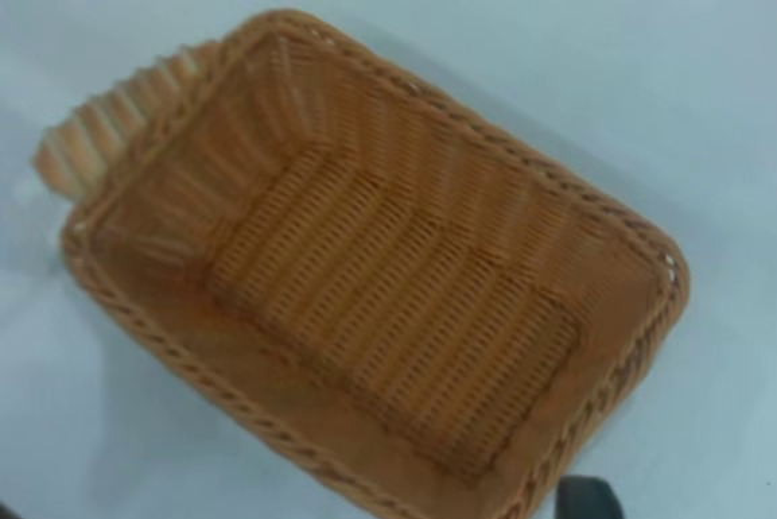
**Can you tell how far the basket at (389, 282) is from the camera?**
Its depth is about 509mm.

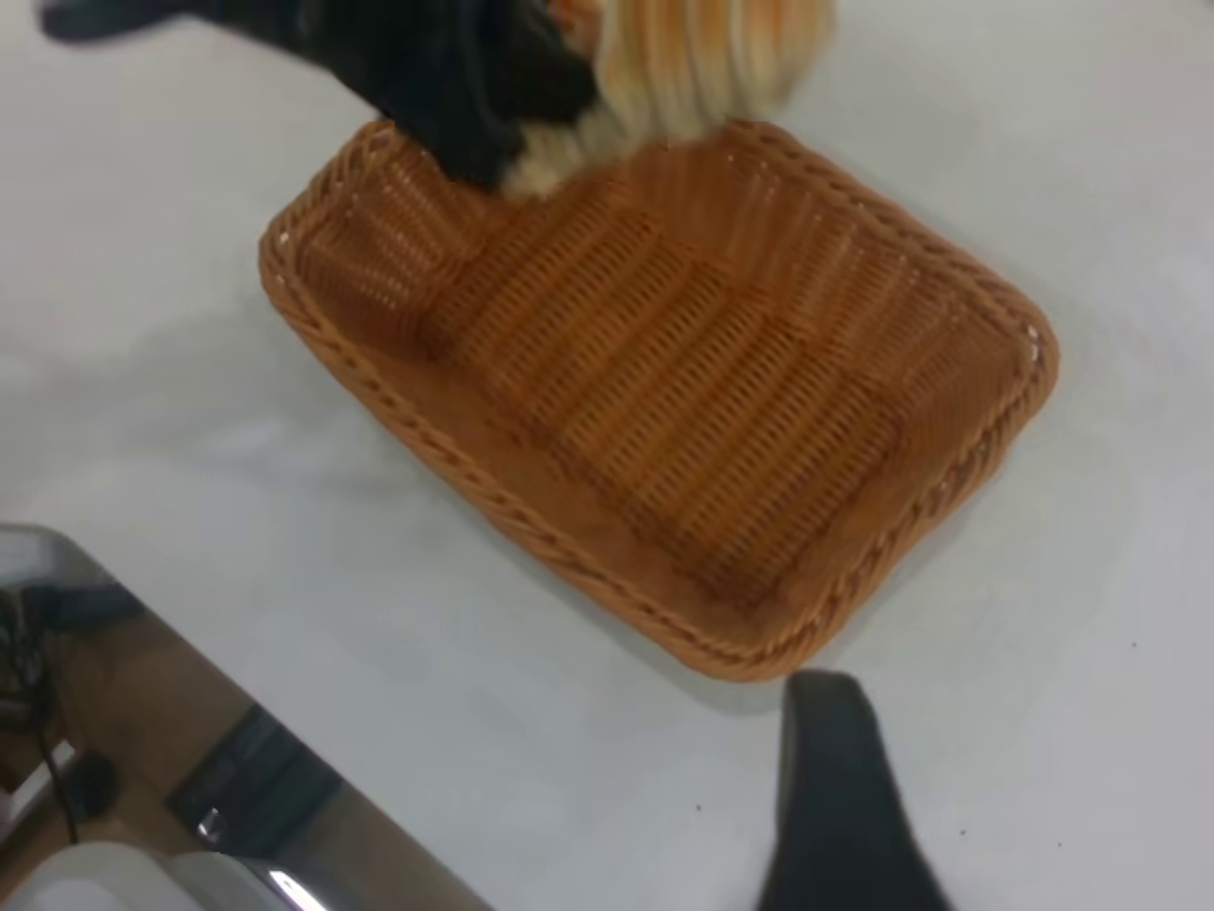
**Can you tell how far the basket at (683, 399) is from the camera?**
Its depth is about 544mm.

